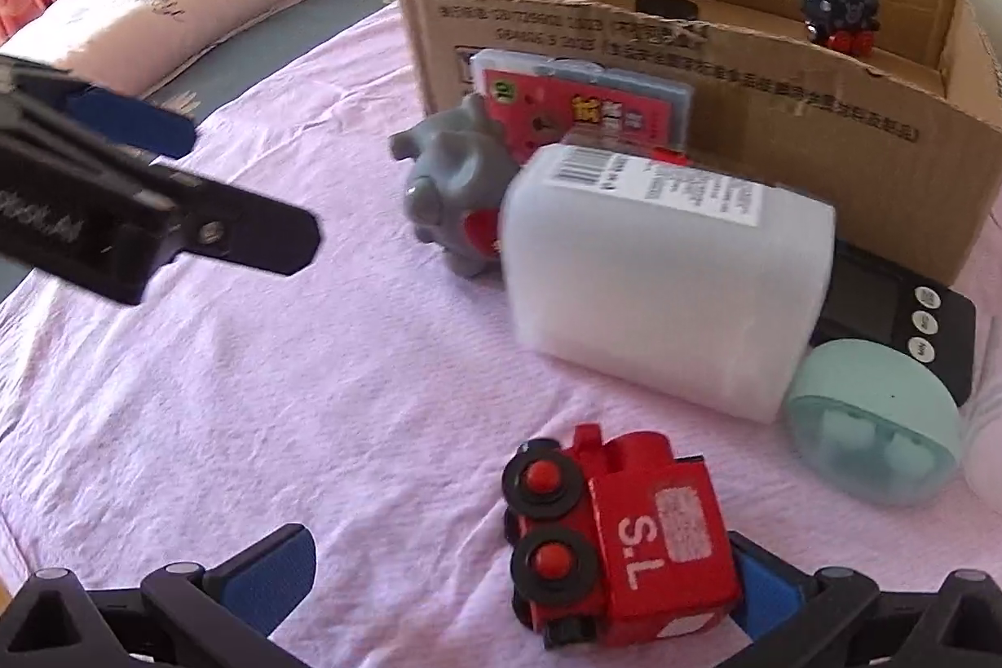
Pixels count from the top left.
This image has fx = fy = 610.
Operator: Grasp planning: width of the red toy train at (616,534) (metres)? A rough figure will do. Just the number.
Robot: 0.04
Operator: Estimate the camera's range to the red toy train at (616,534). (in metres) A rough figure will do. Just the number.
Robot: 0.12
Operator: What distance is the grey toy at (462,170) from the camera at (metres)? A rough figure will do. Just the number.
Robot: 0.18
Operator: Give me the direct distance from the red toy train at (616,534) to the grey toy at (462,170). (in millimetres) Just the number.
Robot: 117
